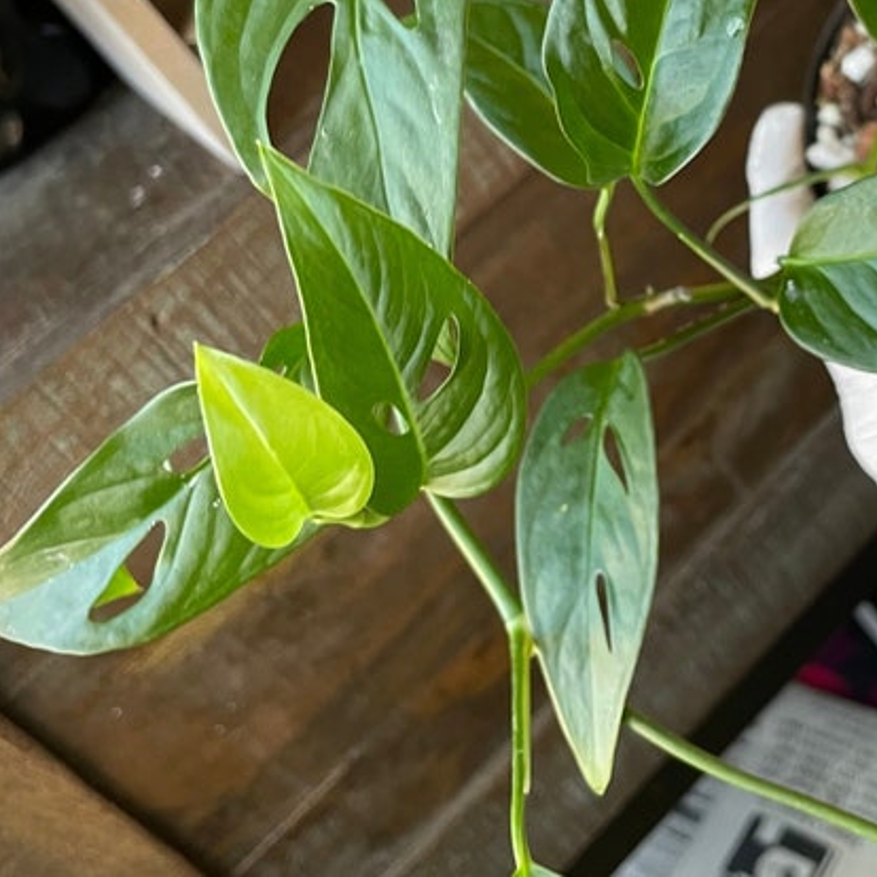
how big is the leaf with holes at <589, 549> lengthwise In real life, the leaf with holes at <589, 549> is about 9 centimetres long.
